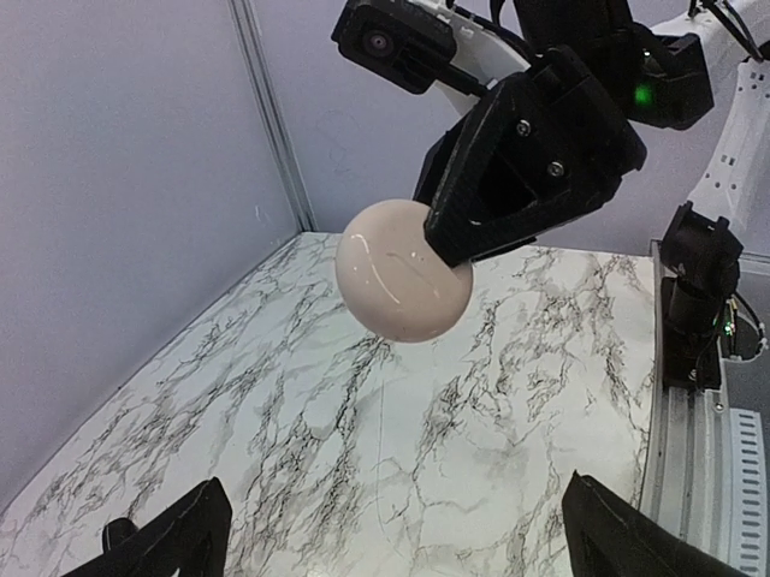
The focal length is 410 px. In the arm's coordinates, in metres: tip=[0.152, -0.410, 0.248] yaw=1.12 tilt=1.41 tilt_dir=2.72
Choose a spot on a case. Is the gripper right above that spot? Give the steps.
Case: at (397, 287)
Where the gripper would land: below the image
Error right in the image ≈ 0.006 m
Error up in the image ≈ 0.057 m
Image right, in the arm's axes = (cos(yaw), sin(yaw)) = (cos(1.12), sin(1.12)) = (0.436, 0.900)
Image up, in the arm's axes = (-sin(yaw), cos(yaw)) = (-0.900, 0.436)
Move = error right × image right + error up × image up = 0.006 × (0.436, 0.900) + 0.057 × (-0.900, 0.436) = (-0.049, 0.030) m
Target = tip + move = (0.152, -0.410) + (-0.049, 0.030) = (0.103, -0.380) m
Length of the move = √((-0.049)² + 0.030²) = 0.057 m
Lined up (within 0.02 m)? 0.057 ≥ 0.02, so no
